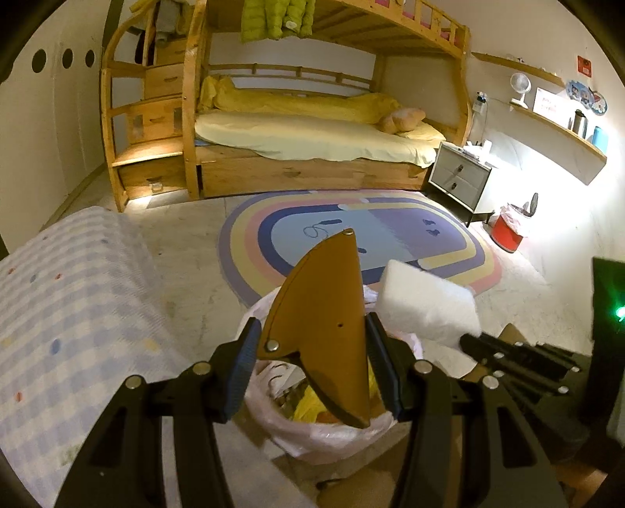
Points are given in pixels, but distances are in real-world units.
Input: What is the direct line distance between point (x=517, y=237) and point (x=418, y=74)?
Output: about 69.5 inches
Input: Give the 3D distance separating point (x=227, y=91) and point (x=256, y=274).
Output: about 64.7 inches
Input: Let me know the depth of point (x=256, y=274).
Output: about 30.8 inches
Input: i need the depth for point (x=202, y=354)
Output: about 21.3 inches
Input: Next, the distance between point (x=328, y=133) and point (x=276, y=124).
Output: about 11.1 inches
Input: Is point (x=418, y=74) or is point (x=276, y=124) the farther one from the camera?
Output: point (x=418, y=74)
